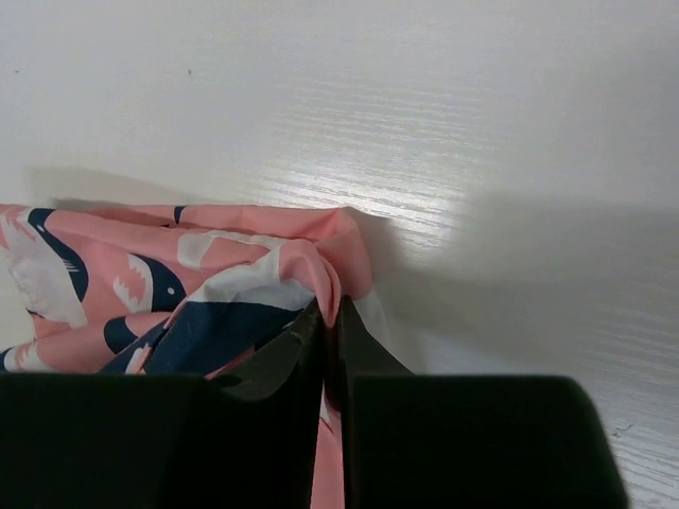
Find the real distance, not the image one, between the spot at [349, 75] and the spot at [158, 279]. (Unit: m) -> 0.123
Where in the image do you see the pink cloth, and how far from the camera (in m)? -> [330, 270], 0.143 m
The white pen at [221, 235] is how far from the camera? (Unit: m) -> Not in this picture.
